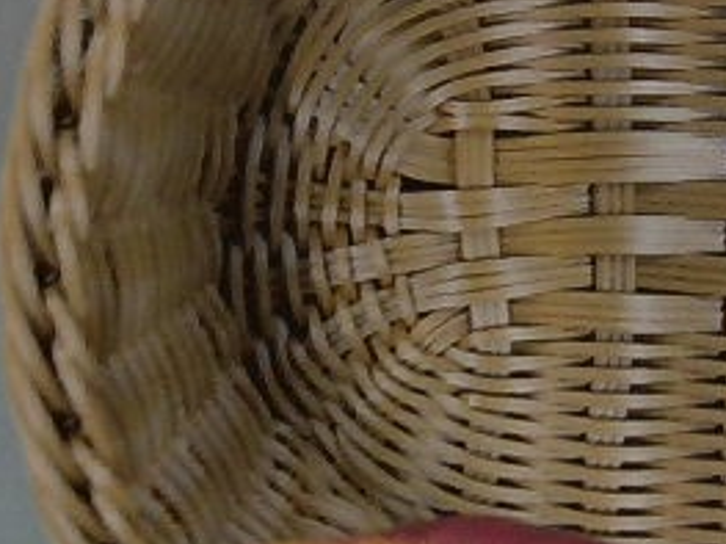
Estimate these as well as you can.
The spot at <95, 272> and the spot at <335, 468>: which one is nearer to the camera? The spot at <95, 272>.
How far back from the lens is the spot at <9, 169> in cm? No need to be exact. 22 cm.
Which is the more distant of the spot at <379, 167> and the spot at <51, 59>? The spot at <379, 167>.
So how far away from us is the spot at <432, 506> in this picture in cm? No need to be exact. 29 cm.
What distance is the spot at <258, 45> from the camera at in cm? No need to be exact. 27 cm.
Checking: how far is the spot at <335, 468> from the spot at <9, 169> in cm? No need to be exact. 11 cm.
